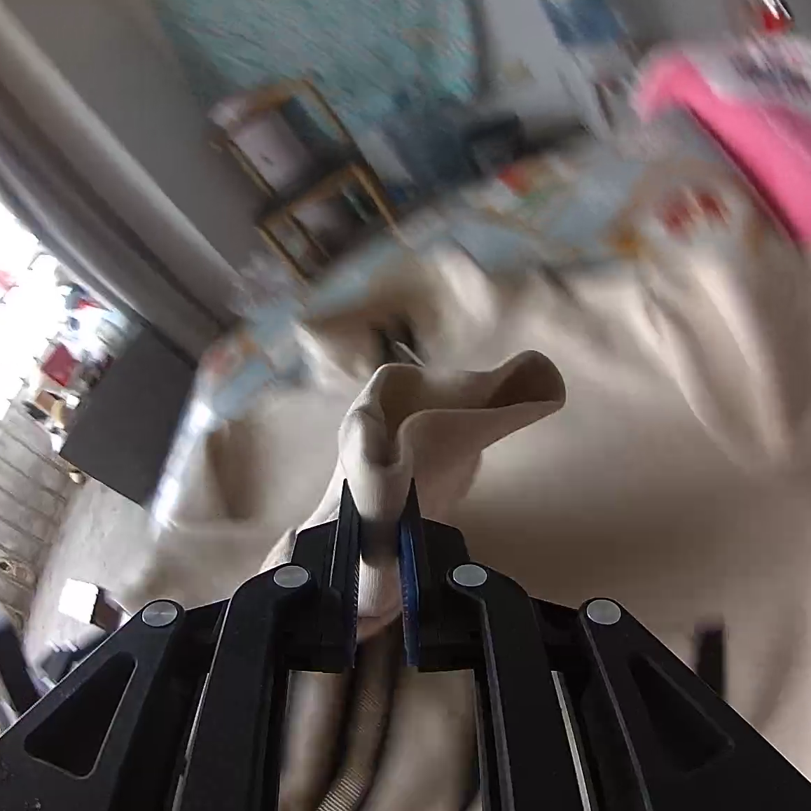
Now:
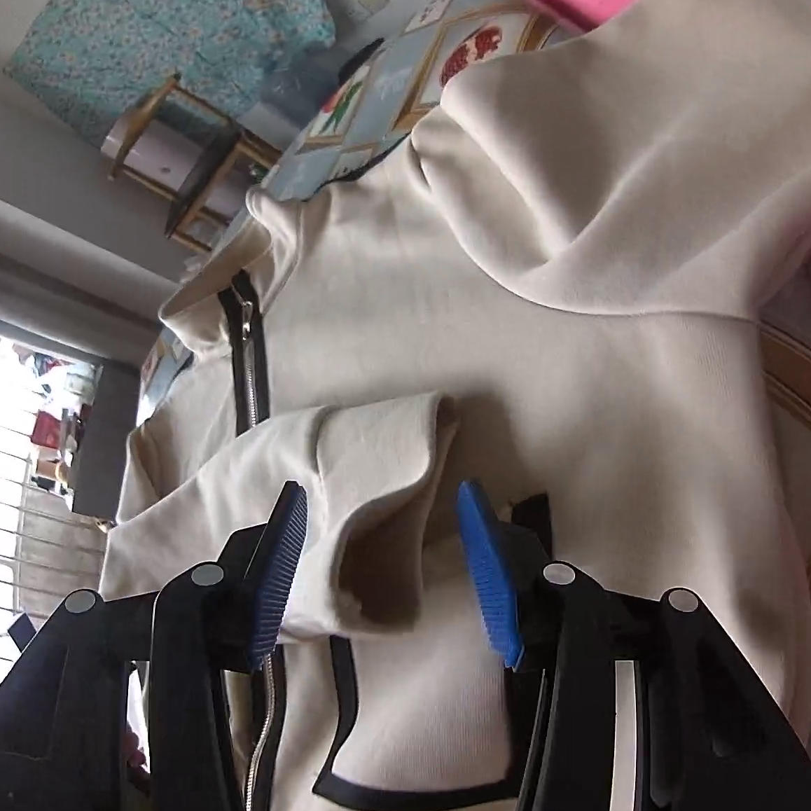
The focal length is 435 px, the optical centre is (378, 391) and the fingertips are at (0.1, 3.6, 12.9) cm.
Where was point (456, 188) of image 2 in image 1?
[690, 347]
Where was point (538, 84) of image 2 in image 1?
[779, 291]
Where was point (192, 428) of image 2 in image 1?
[299, 459]
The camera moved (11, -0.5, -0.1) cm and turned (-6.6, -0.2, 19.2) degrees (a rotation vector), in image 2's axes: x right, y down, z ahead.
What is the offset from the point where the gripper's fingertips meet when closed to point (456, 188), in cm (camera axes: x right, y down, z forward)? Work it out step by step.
Same point in image 1: (690, 347)
Lens distortion: too large to triangulate
Estimated depth: about 17.9 cm
Right of the camera: about 3.5 cm
Down from the camera: about -9.2 cm
Offset = (right, down, depth) - fingertips = (3.5, -9.2, 17.9) - (0.1, 3.6, 12.9) = (3.4, -12.8, 5.0) cm
Between the fingers? no
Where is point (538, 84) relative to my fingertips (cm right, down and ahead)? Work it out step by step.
Same point in image 1: (779, 291)
Lens distortion: too large to triangulate
Estimated depth: about 14.2 cm
Right of the camera: about 6.8 cm
Down from the camera: about -13.2 cm
Offset = (right, down, depth) - fingertips = (6.8, -13.2, 14.2) - (0.1, 3.6, 12.9) = (6.7, -16.8, 1.3) cm
Between the fingers? no
